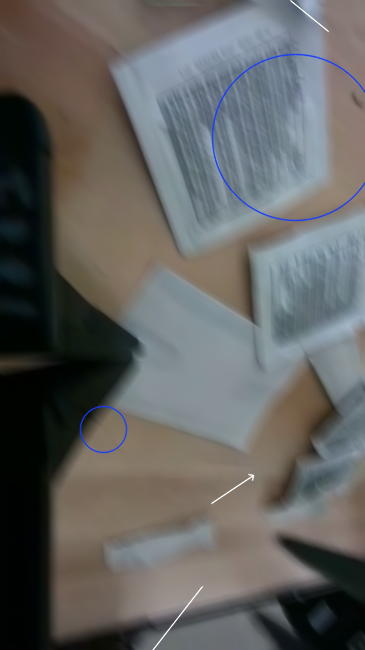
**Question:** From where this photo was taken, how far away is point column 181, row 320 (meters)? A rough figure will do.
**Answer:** About 0.13 meters.

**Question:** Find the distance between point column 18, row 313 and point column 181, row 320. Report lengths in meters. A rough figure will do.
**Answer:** About 0.09 meters.

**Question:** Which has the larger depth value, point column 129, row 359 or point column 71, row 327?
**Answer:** Point column 129, row 359.

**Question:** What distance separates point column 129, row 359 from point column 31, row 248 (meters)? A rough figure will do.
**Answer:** About 0.07 meters.

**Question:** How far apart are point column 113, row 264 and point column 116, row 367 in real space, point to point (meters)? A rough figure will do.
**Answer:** About 0.04 meters.

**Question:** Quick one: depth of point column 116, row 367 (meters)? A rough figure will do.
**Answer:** About 0.09 meters.

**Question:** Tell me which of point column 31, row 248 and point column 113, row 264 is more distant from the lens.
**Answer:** Point column 113, row 264.

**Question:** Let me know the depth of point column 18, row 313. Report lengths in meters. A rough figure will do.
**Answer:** About 0.04 meters.

